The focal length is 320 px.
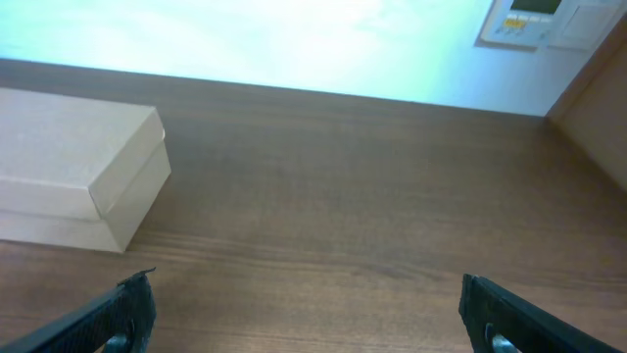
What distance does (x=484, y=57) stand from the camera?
0.604 m

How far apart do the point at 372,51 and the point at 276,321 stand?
1.649 feet

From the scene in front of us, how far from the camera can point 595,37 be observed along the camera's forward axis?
0.570m

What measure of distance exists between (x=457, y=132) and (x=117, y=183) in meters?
0.552

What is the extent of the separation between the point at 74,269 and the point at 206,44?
0.444m

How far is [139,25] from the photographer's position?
574 mm

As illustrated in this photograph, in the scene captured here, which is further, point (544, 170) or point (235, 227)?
point (544, 170)

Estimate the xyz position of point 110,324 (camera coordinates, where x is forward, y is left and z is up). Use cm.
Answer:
(7.3, 4.7, -3.5)

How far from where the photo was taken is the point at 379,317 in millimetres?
312

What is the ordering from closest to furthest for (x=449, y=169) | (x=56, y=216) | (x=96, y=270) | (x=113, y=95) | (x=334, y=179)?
(x=56, y=216) < (x=96, y=270) < (x=334, y=179) < (x=449, y=169) < (x=113, y=95)

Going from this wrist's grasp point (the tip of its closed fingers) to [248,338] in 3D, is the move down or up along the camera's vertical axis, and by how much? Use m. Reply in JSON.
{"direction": "down", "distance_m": 0.112}

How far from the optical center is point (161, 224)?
0.366m

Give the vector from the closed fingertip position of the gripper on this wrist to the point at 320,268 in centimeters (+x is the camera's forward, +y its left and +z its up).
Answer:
(25.1, -1.1, -6.6)

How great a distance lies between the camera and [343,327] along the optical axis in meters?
0.301

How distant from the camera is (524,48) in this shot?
0.591 metres

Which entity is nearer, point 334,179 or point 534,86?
point 334,179

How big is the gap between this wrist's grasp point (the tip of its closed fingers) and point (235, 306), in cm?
24.0

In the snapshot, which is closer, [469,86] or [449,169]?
[449,169]

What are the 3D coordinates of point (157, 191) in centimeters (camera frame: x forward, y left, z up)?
(39.5, 19.2, -2.0)

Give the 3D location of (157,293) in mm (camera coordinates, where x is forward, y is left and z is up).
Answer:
(305, 148, -114)

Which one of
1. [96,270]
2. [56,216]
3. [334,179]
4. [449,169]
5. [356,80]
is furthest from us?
[356,80]

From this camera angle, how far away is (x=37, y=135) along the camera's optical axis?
30.1cm

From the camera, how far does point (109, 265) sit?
321 mm

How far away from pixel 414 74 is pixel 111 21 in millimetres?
576

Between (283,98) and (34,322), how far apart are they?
0.477m

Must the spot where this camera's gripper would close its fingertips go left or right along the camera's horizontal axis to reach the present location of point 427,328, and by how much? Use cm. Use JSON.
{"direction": "right", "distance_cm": 11.5}

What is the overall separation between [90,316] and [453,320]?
0.336 m
